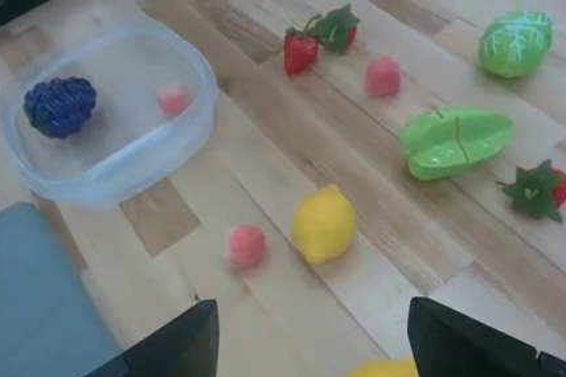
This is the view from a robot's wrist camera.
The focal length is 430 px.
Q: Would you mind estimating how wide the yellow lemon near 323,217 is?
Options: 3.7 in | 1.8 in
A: 1.8 in
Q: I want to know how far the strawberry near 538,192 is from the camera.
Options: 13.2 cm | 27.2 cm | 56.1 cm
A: 27.2 cm
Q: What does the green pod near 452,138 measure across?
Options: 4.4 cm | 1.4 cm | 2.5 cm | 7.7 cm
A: 4.4 cm
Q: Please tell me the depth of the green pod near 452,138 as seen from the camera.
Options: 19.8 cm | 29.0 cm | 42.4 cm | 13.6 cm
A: 29.0 cm
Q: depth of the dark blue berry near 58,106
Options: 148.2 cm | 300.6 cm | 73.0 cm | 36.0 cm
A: 36.0 cm
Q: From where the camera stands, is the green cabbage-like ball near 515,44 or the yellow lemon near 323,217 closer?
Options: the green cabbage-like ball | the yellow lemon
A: the yellow lemon
